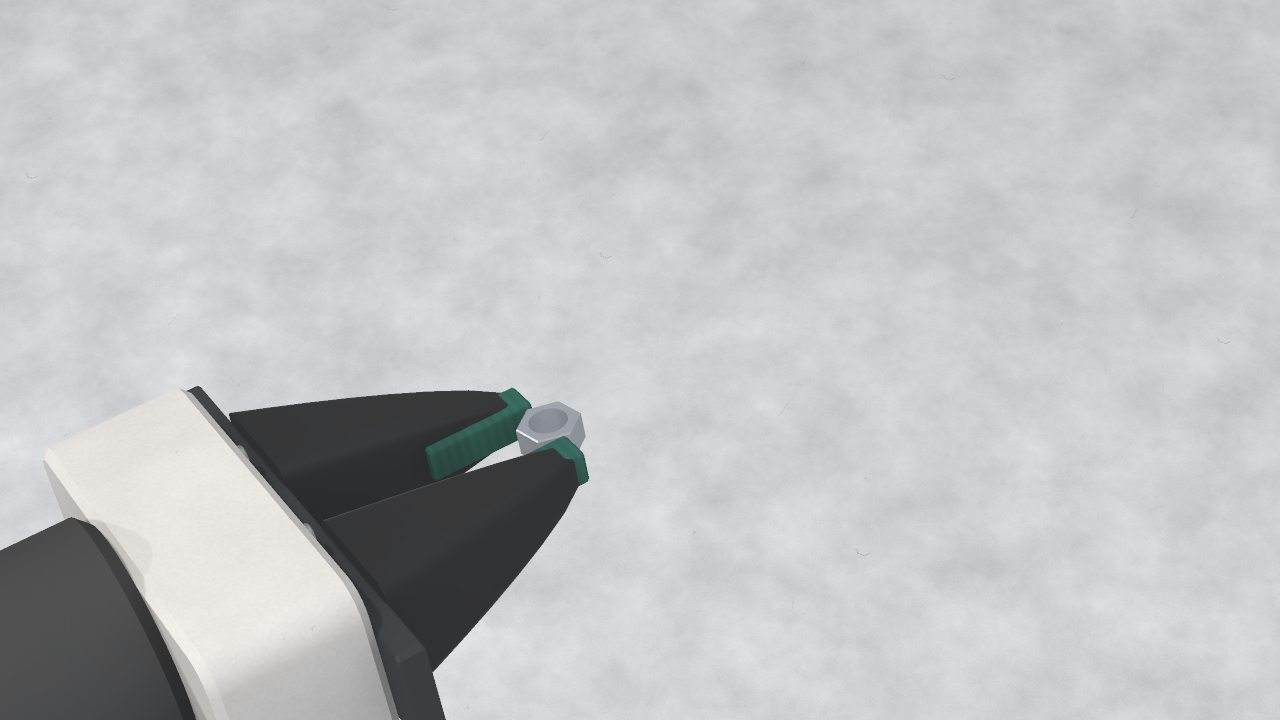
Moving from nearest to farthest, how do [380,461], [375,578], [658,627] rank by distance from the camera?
[375,578] < [380,461] < [658,627]

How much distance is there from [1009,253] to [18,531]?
2.445 feet

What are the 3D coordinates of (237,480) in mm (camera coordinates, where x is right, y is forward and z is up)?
(-83, 511, -25)

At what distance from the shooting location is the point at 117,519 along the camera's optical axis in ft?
1.664

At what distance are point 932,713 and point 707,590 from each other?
0.572 feet

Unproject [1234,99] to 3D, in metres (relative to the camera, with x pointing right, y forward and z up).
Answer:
(0.465, 1.942, 0.204)

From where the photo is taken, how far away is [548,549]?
1703mm

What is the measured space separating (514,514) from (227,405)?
130.0 cm

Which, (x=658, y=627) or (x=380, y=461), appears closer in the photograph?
(x=380, y=461)

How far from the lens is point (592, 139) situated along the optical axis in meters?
1.937

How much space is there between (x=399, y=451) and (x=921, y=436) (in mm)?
1238

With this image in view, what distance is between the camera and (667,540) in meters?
1.704

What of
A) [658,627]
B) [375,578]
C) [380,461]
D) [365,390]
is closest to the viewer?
[375,578]

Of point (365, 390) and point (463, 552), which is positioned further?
point (365, 390)

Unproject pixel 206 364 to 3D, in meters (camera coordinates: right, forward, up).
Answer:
(-0.316, 1.812, -0.003)

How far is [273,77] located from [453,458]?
1.487 meters

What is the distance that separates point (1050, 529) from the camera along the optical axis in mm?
1700

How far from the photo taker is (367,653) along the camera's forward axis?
484mm

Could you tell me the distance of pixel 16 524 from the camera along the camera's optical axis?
1.729 metres

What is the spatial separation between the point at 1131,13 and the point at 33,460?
930 millimetres

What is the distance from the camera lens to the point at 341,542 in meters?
0.504

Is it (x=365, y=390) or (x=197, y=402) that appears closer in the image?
(x=197, y=402)

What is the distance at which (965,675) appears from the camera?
1631 mm
